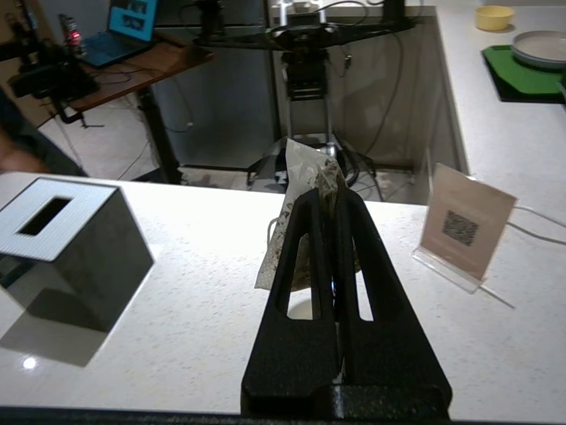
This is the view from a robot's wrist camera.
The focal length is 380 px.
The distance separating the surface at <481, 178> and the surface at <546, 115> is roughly 273 mm.
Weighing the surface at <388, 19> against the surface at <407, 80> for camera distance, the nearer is the surface at <388, 19>.
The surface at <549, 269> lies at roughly 503 mm from the camera.
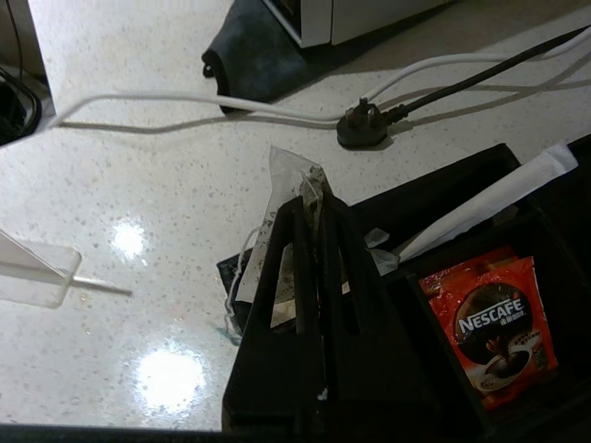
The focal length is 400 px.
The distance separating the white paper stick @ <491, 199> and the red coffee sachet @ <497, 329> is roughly 69 mm.
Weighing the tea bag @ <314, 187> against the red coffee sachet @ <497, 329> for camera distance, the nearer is the tea bag.
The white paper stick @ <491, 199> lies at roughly 204 mm from the camera.
